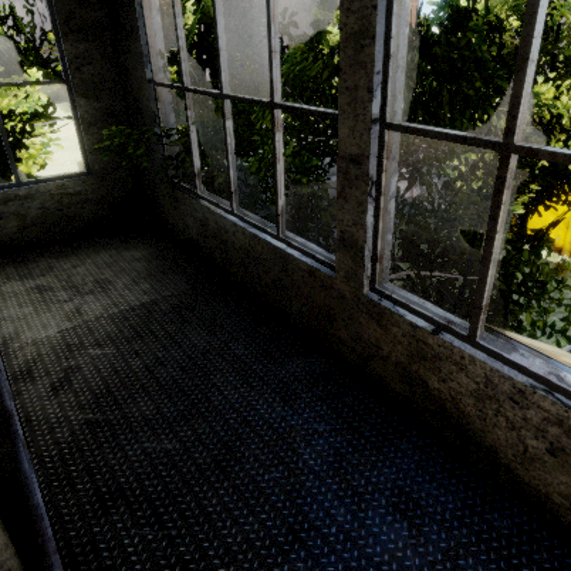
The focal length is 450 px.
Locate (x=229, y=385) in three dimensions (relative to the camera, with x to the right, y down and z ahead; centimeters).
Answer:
(-49, 88, 414)

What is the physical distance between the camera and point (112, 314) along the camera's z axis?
17.3 feet

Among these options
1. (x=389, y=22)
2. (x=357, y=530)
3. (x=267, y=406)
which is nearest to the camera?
(x=389, y=22)

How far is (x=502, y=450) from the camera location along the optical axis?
297cm

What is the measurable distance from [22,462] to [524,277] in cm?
531

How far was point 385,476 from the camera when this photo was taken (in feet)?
10.6

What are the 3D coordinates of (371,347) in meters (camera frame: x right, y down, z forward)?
(0.73, 0.51, 3.78)

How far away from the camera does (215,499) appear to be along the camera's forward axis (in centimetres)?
317

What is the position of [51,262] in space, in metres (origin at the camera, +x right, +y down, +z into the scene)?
(-3.21, -0.34, 6.52)

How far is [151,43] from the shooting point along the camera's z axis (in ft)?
18.8

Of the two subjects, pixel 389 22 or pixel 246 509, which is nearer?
pixel 389 22

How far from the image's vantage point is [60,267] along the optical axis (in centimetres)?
636

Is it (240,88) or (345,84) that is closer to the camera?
(345,84)

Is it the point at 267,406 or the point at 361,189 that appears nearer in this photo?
the point at 361,189

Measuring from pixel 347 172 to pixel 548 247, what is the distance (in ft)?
11.8

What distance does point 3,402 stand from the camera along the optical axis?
3.11 m

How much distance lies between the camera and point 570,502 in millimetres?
2655

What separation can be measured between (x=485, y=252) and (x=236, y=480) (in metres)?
2.28

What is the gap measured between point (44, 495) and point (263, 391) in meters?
1.71

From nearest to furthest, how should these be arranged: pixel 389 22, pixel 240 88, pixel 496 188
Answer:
pixel 496 188, pixel 389 22, pixel 240 88

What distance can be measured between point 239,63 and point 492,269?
57.4ft

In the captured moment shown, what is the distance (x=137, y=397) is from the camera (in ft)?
13.4

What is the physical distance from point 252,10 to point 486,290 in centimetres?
577
